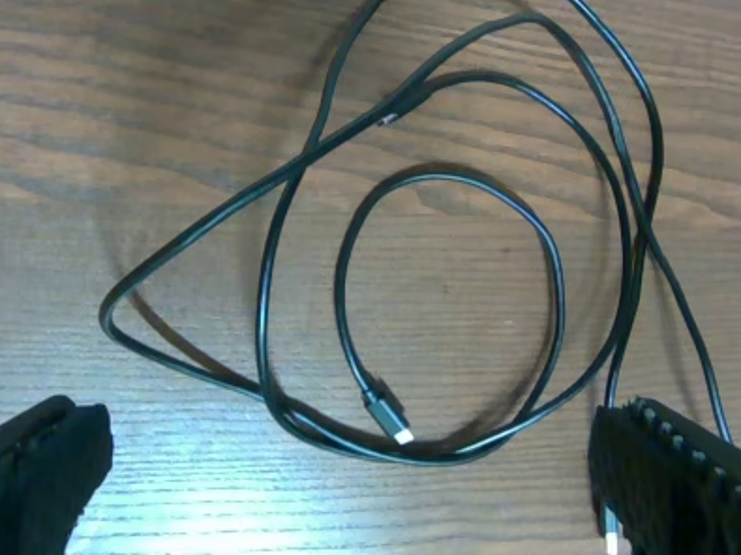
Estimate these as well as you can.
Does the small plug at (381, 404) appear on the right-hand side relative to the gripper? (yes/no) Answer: Yes
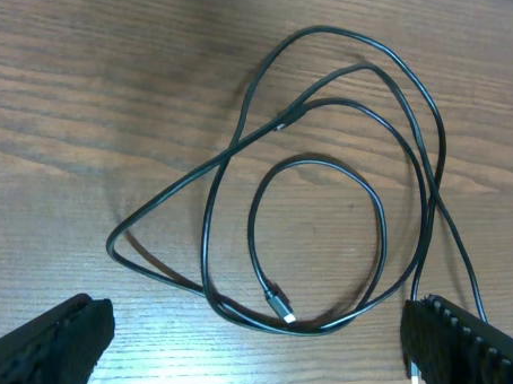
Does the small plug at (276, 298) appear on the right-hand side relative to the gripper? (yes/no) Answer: Yes
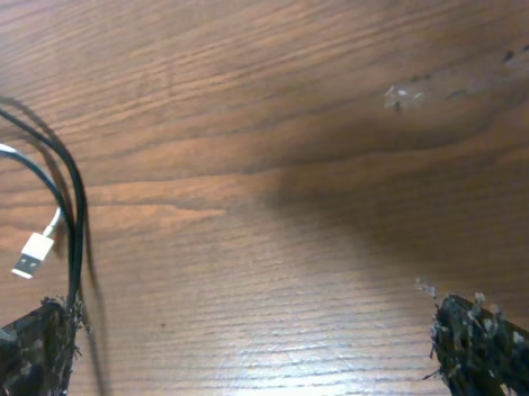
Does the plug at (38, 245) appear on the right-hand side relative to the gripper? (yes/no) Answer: No
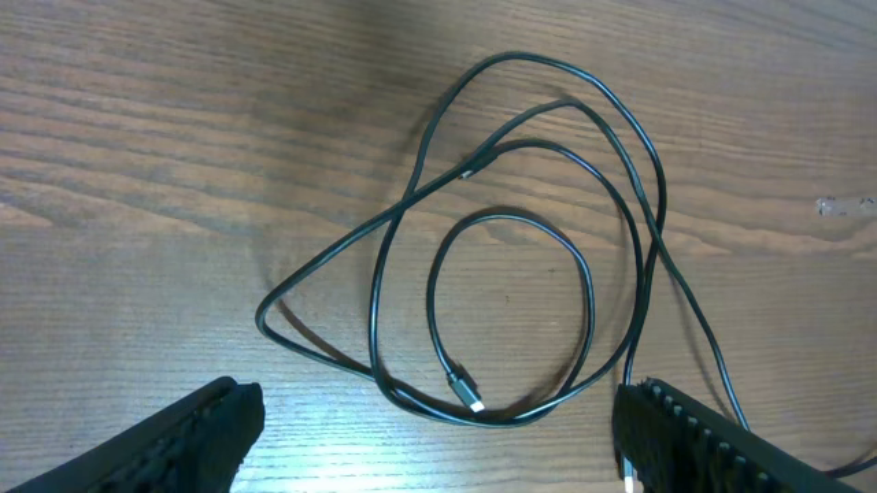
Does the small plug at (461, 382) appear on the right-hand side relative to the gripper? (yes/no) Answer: Yes
